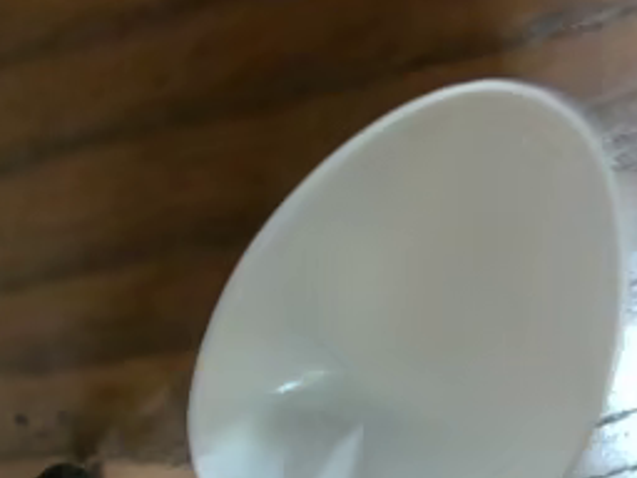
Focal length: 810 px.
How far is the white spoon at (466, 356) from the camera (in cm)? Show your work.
Physical span ≈ 4.7 cm
Edges: (189, 419), (621, 322)
Span in pixels = sqrt((621 - 189)^2 + (419 - 322)^2) = 443 px
Depth = focal length * physical span / span in pixels = 810 * 4.7 / 443 = 8.6 cm
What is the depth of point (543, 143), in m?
0.075
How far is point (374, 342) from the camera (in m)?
0.084
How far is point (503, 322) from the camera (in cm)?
8.2
